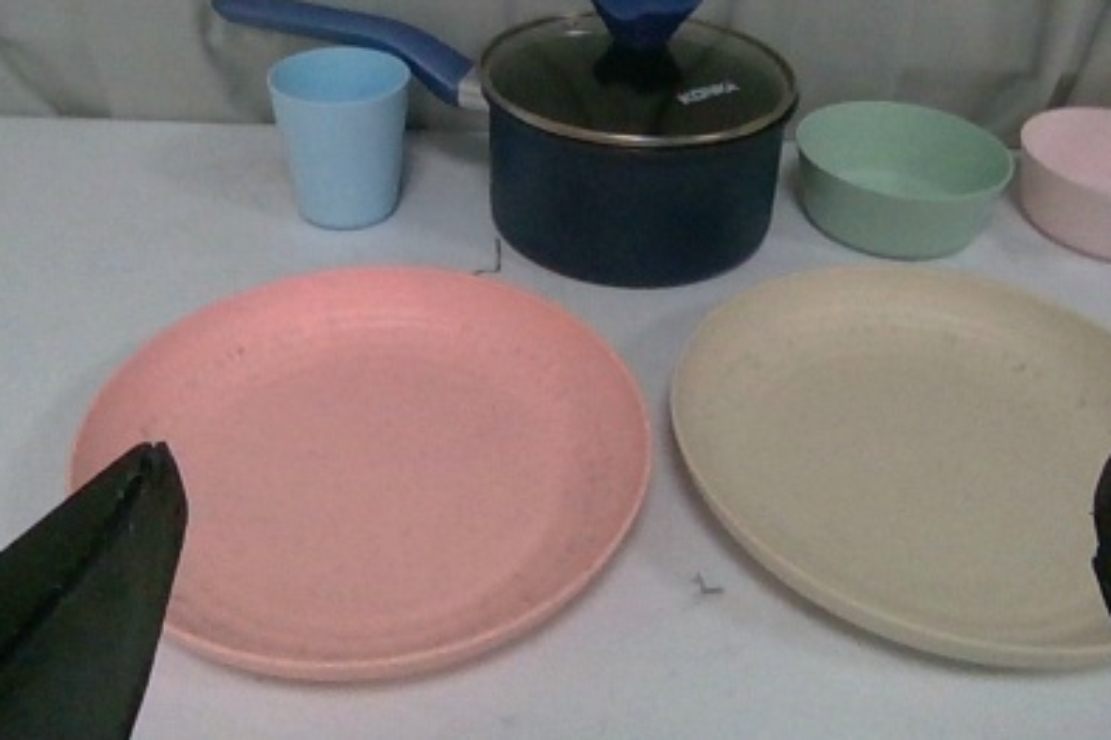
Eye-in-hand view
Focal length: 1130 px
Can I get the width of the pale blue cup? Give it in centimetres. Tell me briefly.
My estimate is 6.4 cm.
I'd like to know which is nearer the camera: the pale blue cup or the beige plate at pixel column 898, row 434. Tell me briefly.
The beige plate is the nearer one.
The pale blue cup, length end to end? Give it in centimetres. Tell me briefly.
About 10.1 cm, I think.
